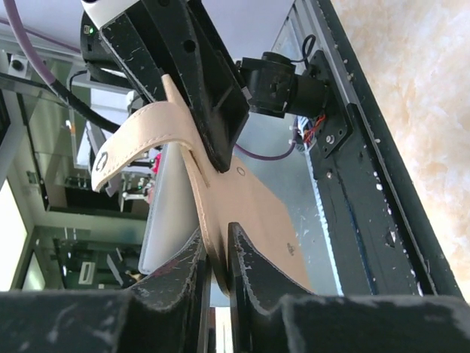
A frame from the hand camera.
**Does the ray from the fingers go within 3 cm of the beige-tan card holder at pixel (x=234, y=198)?**
yes

**How much approach distance remains between the fingertips and the beige-tan card holder at pixel (x=234, y=198)? Round it.**
3 cm

